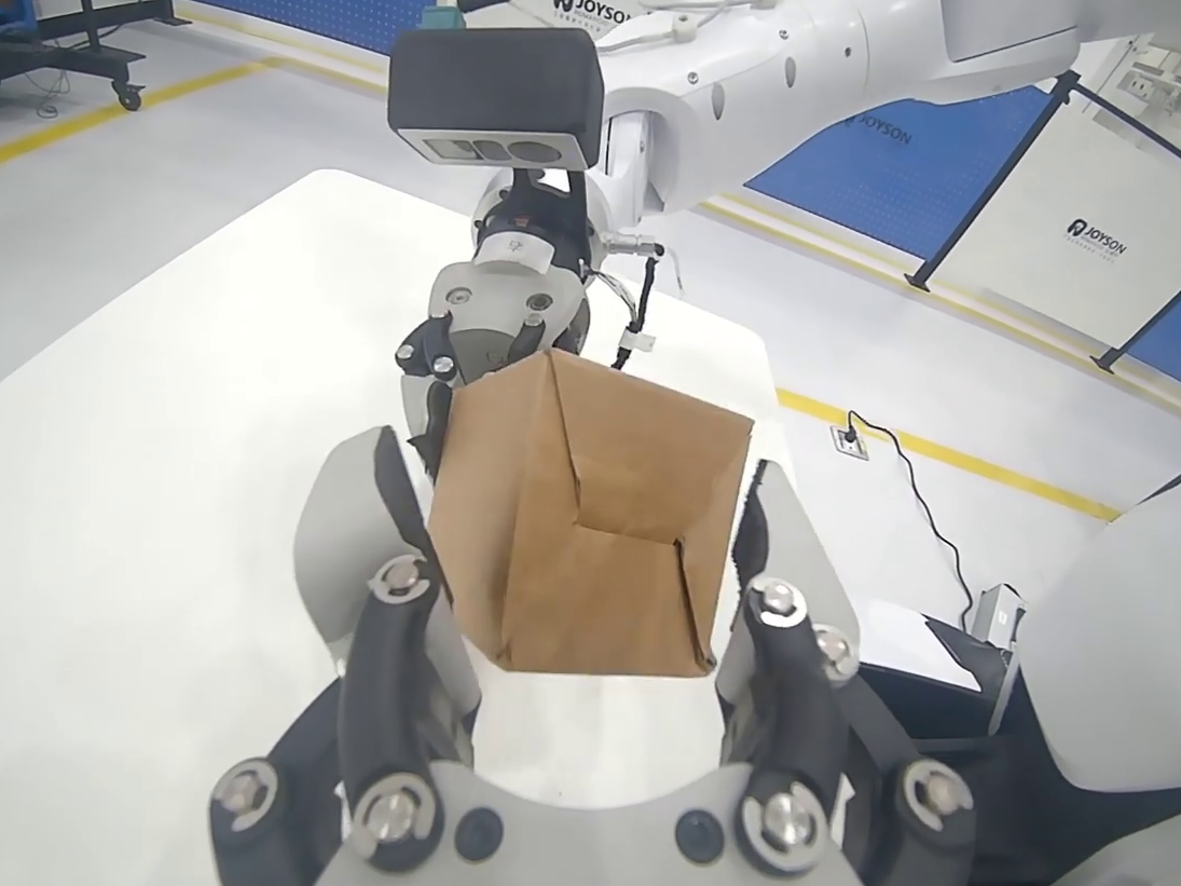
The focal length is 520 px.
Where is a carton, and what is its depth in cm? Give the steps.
Pixel: (593, 529)
Edge pixels: (556, 674), (610, 369)
Apparent size = √((610 - 556)² + (674 - 369)²) = 310 px
Actual size ≈ 8.0 cm
Distance = focal length × actual size / apparent size = 520 × 8.0 / 310 = 13.4 cm
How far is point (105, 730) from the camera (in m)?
0.213
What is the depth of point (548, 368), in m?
0.131
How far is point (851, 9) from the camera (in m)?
0.287
